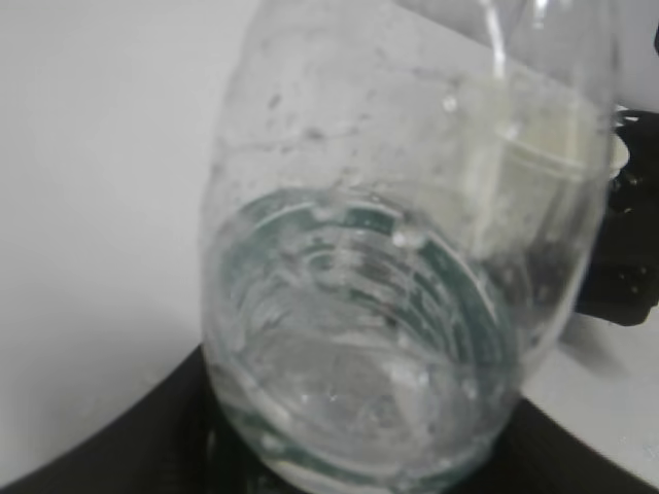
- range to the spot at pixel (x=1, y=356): 122 mm
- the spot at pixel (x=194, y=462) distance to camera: 76 mm
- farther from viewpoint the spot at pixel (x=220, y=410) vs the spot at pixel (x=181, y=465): The spot at pixel (x=220, y=410)
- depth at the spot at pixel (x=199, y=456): 79 mm
